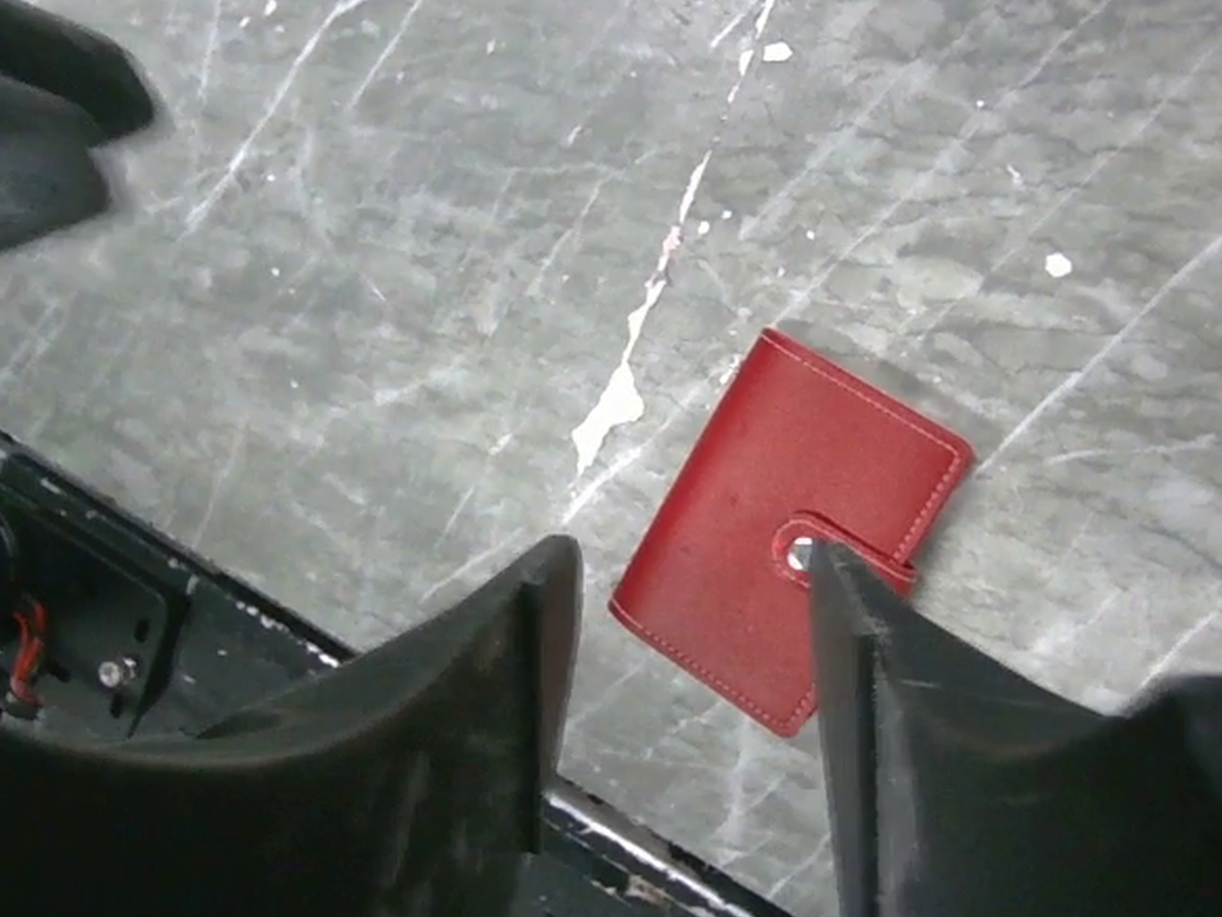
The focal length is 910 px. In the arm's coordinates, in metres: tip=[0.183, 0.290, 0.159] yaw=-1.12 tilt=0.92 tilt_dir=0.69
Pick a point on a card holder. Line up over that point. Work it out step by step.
Card holder: pixel (819, 463)
Where the gripper would land: (842, 517)
Gap right in the image: about -0.007 m
Gap up in the image: about 0.017 m
Image right, in the arm's axes = (cos(yaw), sin(yaw)) = (cos(-1.12), sin(-1.12)) = (0.436, -0.900)
Image up, in the arm's axes = (-sin(yaw), cos(yaw)) = (0.900, 0.436)
Move = gap right * image right + gap up * image up = -0.007 * (0.436, -0.900) + 0.017 * (0.900, 0.436) = (0.012, 0.014) m
Goal = tip + move = (0.183, 0.290) + (0.012, 0.014) = (0.195, 0.304) m
Length of the move = sqrt(0.012^2 + 0.014^2) = 0.018 m
Lined up before moving (within 0.02 m)? 0.018 < 0.02, so yes
